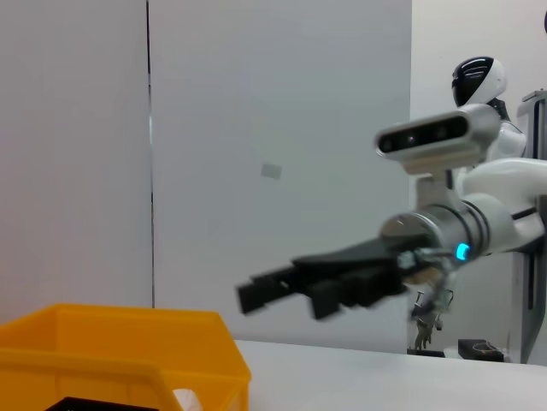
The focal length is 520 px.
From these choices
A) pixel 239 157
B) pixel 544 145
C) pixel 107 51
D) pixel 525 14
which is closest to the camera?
pixel 107 51

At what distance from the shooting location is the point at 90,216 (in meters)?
0.689

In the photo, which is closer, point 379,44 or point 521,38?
point 379,44

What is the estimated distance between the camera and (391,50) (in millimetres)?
749

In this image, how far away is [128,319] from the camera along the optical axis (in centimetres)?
53.3

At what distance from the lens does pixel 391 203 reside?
29.95 inches

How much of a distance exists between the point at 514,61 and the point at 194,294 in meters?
1.988

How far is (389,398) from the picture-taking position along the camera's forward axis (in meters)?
0.597

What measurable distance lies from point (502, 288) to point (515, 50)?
1042 mm

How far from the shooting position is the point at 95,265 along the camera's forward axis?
702 millimetres

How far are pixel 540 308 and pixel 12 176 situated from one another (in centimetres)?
181.2

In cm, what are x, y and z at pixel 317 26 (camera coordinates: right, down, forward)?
(7.3, -26.5, 76.9)

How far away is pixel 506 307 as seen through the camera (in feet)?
7.691

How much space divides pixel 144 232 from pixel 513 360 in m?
1.695

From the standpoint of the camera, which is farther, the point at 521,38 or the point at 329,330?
the point at 521,38

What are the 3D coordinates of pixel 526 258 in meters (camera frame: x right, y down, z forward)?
(0.925, 0.181, 1.879)

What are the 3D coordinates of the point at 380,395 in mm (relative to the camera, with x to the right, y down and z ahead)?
(131, 217, 608)

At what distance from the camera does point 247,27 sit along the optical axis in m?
0.791

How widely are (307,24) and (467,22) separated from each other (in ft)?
5.828

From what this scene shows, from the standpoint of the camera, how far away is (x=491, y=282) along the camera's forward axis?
2.360m

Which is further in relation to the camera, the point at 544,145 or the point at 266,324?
the point at 544,145

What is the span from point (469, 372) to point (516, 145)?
125.4cm

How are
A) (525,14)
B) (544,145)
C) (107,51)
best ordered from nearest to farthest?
(107,51)
(544,145)
(525,14)
